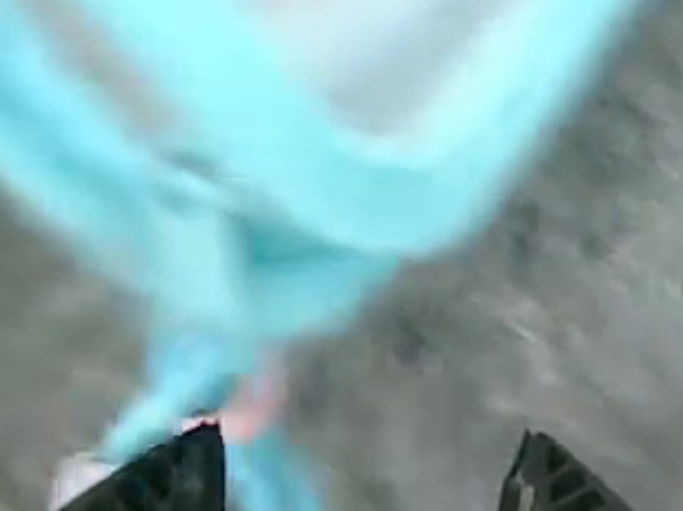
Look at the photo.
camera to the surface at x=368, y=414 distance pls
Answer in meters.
0.201 m from the camera.

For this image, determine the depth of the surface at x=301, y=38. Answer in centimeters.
20.9 cm or so.

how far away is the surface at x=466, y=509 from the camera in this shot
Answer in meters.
Roughly 0.199 m from the viewpoint.

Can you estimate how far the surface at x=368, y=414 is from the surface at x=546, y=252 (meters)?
My estimate is 0.049 m.

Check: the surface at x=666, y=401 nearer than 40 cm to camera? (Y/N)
Y

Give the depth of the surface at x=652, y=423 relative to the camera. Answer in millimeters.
Estimated at 204 mm.

